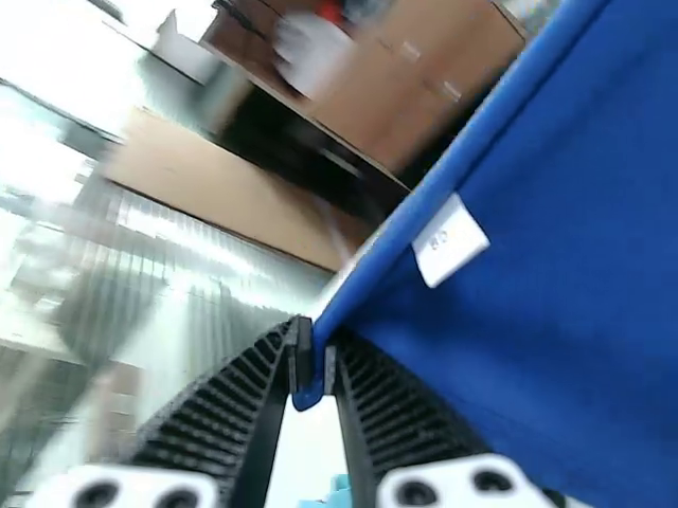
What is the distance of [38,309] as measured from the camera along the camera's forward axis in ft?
3.33

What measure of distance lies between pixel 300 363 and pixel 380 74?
1478 millimetres

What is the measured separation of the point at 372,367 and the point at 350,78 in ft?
4.84

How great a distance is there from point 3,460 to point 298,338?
93.5cm

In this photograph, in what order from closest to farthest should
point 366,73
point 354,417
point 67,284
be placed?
point 354,417 < point 67,284 < point 366,73

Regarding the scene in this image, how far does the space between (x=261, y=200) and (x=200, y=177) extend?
0.22 m

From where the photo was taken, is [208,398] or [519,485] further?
[208,398]

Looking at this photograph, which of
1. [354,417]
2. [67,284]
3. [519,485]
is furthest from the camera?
[67,284]

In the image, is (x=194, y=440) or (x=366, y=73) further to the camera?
(x=366, y=73)

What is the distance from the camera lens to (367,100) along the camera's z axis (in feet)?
5.02

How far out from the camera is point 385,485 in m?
0.07

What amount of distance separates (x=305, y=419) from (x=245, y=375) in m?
0.51

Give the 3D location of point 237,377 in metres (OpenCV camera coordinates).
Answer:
(-0.021, 0.026, 0.100)

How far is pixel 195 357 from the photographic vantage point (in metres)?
1.11

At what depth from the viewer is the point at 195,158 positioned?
167.1cm

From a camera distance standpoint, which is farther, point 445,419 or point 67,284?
point 67,284

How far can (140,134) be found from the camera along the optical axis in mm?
1582

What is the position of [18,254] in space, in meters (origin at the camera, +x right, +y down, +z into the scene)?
(-0.717, 0.001, 1.077)

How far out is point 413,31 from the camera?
1383 millimetres

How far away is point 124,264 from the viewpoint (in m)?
1.20

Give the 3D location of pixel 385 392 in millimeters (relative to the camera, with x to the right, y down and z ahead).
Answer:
(10, 28, 97)

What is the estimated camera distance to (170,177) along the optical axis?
150.8cm

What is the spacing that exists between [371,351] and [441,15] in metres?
1.46
